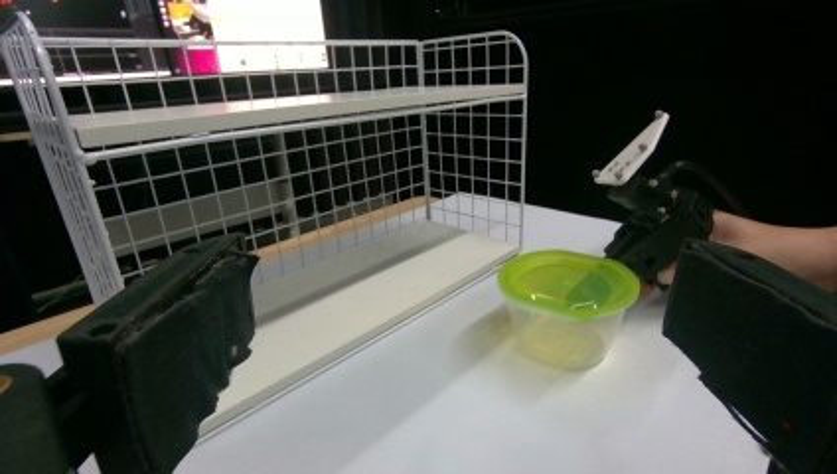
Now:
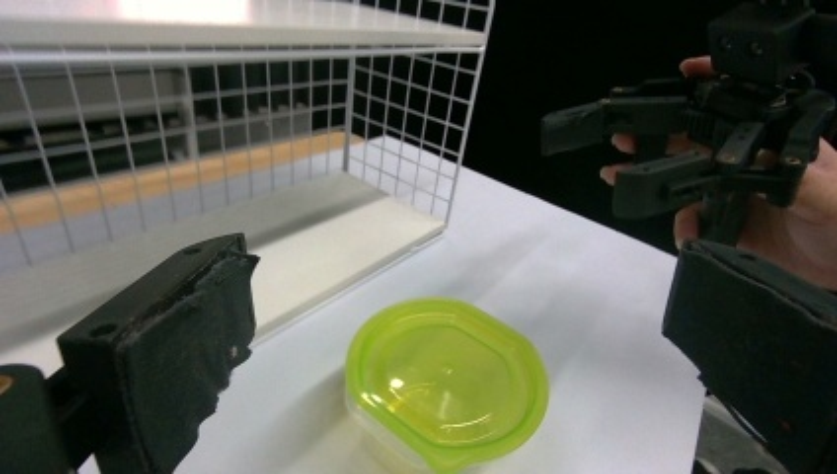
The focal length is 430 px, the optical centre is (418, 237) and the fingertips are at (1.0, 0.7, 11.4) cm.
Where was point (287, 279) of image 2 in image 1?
[389, 297]
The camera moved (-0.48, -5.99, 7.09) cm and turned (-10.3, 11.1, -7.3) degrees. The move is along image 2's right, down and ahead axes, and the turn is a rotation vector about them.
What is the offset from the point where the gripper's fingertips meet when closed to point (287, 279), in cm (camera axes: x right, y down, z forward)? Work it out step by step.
In image 1: (389, 297)
Lens distortion: small
Corrected for the turn = (389, 297) rotated by (10.3, -11.1, 7.3) degrees = (301, 210)
Parallax in y = 210 - 279 = -69 px
Pixels from centre = 210 - 237 = -27 px
Depth = (focal length · move down - pixels from centre · move ahead) / parallax = (430 · (-5.99) - (-27) · 7.09) / (-69) = (-2575.7 - (-191.43)) / (-69) = -2384.27 / (-69) = 34.6 cm
Right of the camera = (x - centre x) · depth / focal length = (287 - 418) · 34.6 / 430 = -10.5 cm
Down from the camera = (y - centre y) · depth / focal length = (279 - 237) · 34.6 / 430 = 3.4 cm
Offset = (right, down, depth) - fingertips = (-10.5, 3.4, 34.6) - (1.0, 0.7, 11.4) = (-11.5, 2.7, 23.2) cm
Between the fingers? no
